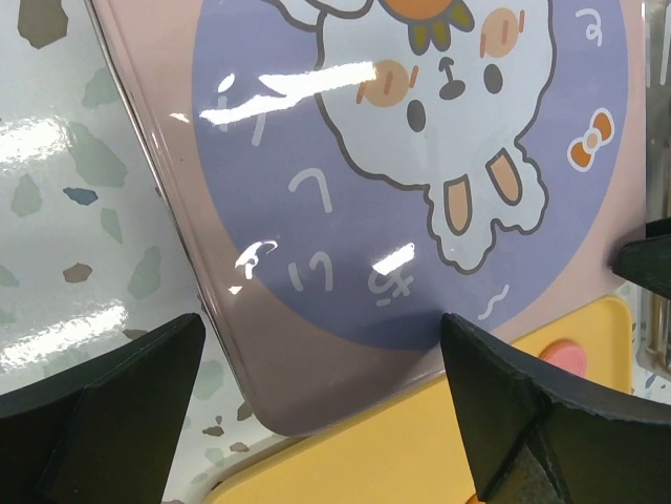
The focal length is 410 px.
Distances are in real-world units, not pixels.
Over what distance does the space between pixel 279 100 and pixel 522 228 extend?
10.1 centimetres

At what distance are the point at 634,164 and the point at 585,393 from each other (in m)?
0.132

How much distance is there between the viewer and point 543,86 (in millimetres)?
144

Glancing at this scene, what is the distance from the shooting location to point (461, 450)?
27.0cm

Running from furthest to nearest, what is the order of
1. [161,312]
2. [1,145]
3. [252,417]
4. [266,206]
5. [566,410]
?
[252,417]
[161,312]
[1,145]
[266,206]
[566,410]

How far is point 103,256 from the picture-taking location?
0.545ft

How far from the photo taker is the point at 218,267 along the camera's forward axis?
0.381 feet

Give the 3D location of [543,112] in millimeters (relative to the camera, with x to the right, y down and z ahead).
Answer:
(73, -52, 147)

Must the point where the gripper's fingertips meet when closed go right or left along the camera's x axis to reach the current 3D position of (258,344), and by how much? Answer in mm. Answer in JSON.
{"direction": "left", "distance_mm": 18}

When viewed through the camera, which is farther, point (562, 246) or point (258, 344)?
point (562, 246)

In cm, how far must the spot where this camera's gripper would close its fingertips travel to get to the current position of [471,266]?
5.9

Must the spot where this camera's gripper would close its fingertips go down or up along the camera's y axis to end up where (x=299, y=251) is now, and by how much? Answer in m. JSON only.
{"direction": "up", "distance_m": 0.026}

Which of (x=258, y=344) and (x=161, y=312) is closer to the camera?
(x=258, y=344)

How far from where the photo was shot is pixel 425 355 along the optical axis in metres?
0.151

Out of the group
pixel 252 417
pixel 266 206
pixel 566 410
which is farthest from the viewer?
pixel 252 417

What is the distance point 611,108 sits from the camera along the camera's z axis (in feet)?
0.515

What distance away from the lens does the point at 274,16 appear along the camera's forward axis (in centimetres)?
10.8

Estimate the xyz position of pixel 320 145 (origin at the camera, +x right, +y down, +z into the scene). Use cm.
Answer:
(-0.7, -3.2, 12.1)

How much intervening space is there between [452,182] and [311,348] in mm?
73

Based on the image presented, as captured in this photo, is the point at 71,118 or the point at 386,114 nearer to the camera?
the point at 386,114

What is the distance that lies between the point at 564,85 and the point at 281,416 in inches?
6.06

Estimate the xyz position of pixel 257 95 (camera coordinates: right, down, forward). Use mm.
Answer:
(-23, -43, 110)

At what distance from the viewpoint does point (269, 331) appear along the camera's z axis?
0.127 metres

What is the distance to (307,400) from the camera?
0.450 ft

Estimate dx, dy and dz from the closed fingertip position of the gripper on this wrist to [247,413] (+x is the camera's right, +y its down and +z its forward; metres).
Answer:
(-0.040, 0.057, 0.061)

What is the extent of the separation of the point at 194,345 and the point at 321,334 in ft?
0.143

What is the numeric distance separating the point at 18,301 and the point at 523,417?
0.183 m
